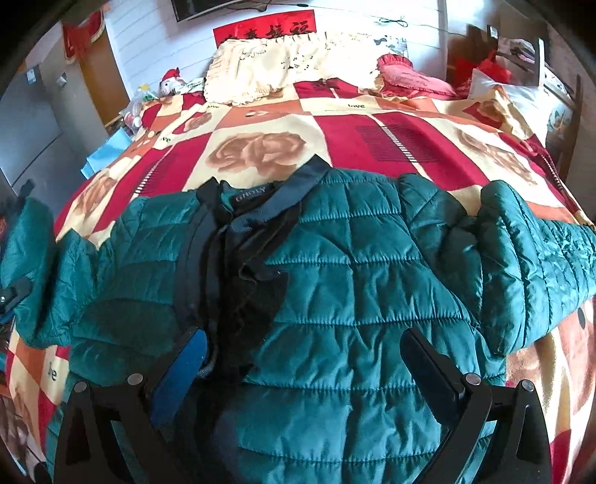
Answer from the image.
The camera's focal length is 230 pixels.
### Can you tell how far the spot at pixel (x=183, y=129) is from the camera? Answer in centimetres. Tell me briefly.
Its depth is about 58.5 cm.

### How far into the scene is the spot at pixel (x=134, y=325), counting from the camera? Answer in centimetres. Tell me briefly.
Around 17.4 cm.

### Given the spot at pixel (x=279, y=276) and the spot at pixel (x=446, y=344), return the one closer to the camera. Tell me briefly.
I'd say the spot at pixel (x=446, y=344).

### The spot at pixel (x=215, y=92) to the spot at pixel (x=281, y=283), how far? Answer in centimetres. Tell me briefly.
Around 93.2 cm, point to point.

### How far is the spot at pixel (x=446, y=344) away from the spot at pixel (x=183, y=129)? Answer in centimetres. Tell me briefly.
Roughly 83.0 cm in a straight line.

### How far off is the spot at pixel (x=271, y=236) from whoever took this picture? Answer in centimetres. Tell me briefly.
About 20.4 cm from the camera.

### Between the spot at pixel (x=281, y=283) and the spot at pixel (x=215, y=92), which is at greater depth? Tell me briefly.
The spot at pixel (x=215, y=92), by depth.

